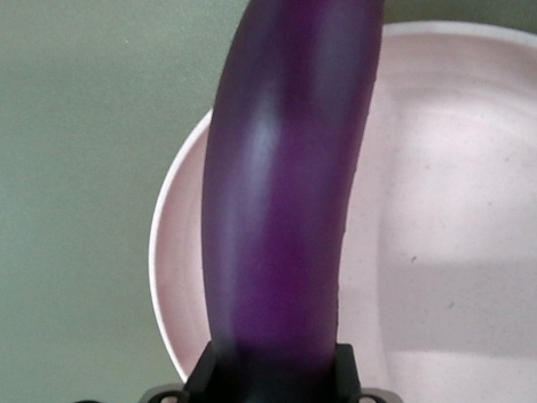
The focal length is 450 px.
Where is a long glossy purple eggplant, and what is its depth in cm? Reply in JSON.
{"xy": [292, 103], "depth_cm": 9.4}
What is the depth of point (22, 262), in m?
0.225
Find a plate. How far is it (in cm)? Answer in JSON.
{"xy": [505, 277], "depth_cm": 15.5}
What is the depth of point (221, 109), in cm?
10.3
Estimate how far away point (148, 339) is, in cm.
22.1
